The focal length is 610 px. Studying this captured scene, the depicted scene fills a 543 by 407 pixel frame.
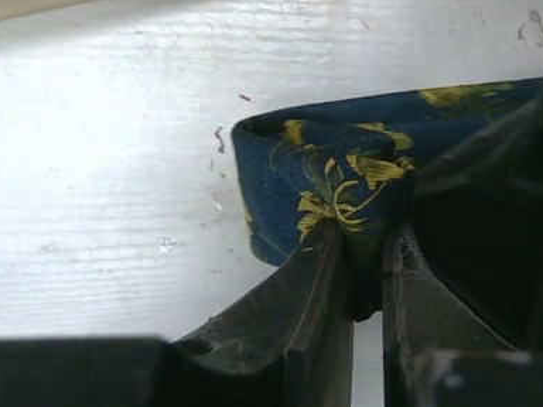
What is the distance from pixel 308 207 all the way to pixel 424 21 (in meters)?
0.10

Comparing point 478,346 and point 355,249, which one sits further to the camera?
point 355,249

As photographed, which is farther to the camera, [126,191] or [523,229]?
[126,191]

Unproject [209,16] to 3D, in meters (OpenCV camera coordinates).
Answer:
(-0.019, -0.061, 0.203)

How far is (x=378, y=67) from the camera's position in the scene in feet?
0.67

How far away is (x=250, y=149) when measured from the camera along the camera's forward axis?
17.1 centimetres

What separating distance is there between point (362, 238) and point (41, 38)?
13.3 cm

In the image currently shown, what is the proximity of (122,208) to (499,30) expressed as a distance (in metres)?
0.14

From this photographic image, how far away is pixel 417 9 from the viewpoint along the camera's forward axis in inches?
7.87

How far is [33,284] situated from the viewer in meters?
0.22

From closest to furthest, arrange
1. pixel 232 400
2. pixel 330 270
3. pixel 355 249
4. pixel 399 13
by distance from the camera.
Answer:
pixel 232 400, pixel 330 270, pixel 355 249, pixel 399 13

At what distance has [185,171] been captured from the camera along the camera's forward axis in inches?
8.34

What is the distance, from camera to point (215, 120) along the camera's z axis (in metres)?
0.21

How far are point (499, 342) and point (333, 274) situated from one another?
0.04 metres

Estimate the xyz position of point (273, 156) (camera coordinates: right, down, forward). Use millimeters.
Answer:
(1, -12, 154)

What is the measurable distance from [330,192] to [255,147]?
0.132 feet

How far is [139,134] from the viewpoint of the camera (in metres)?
0.21

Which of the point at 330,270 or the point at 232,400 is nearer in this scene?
the point at 232,400

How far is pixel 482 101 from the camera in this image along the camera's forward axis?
18.8 cm

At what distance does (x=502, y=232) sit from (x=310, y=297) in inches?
2.17

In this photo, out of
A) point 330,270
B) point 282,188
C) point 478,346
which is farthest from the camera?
point 282,188

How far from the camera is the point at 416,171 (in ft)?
0.47

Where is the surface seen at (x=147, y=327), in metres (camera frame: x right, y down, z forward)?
(-0.040, 0.041, 0.221)
